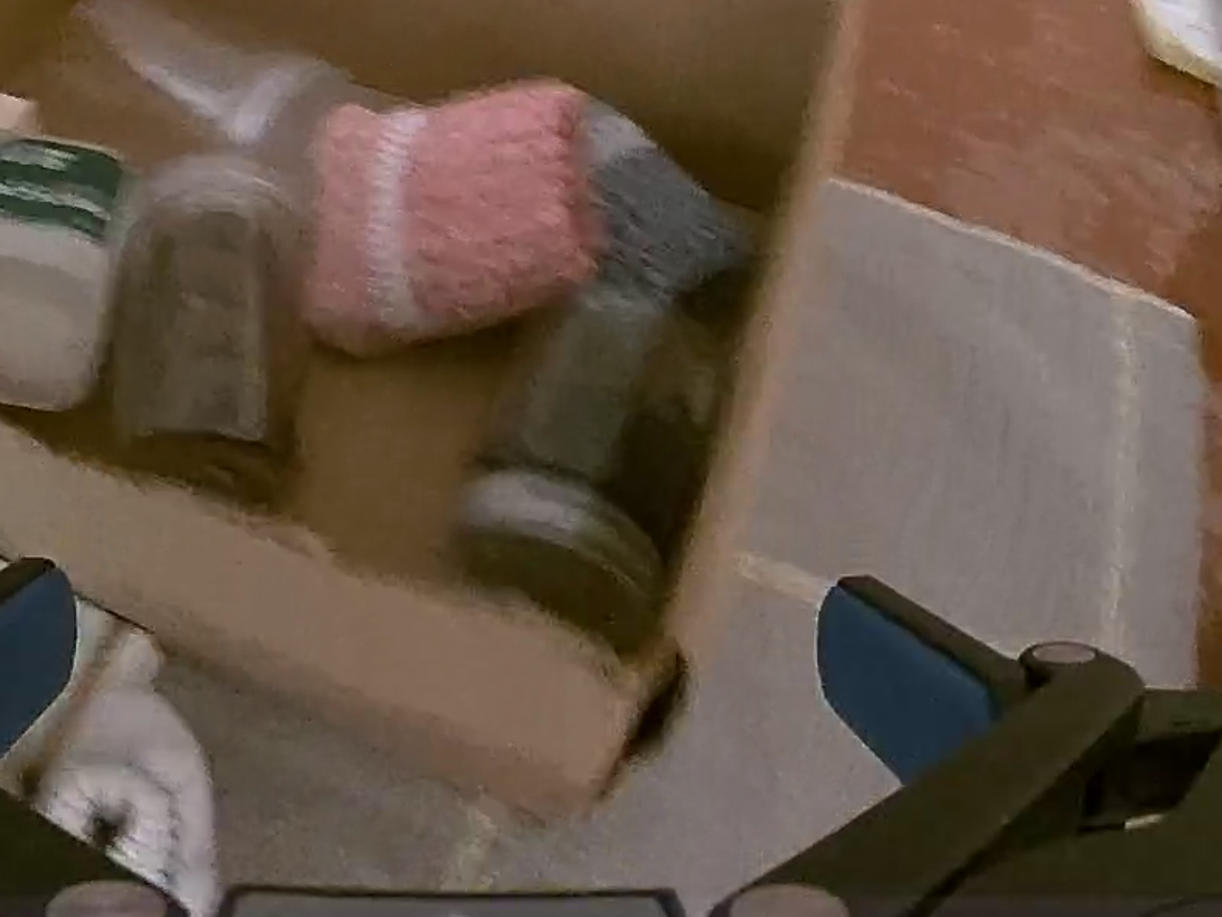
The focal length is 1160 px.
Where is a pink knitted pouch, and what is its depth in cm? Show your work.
Pixel: (459, 216)
Edges: (315, 235), (592, 200)
Size in pixels = √((592 - 315)² + (235 - 200)²) = 279 px
Physical size ≈ 7.6 cm
Depth = focal length × physical size / size in pixels = 1160 × 7.6 / 279 = 31.6 cm
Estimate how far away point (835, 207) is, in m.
0.38
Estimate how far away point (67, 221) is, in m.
0.29
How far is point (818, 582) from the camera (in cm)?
29.0
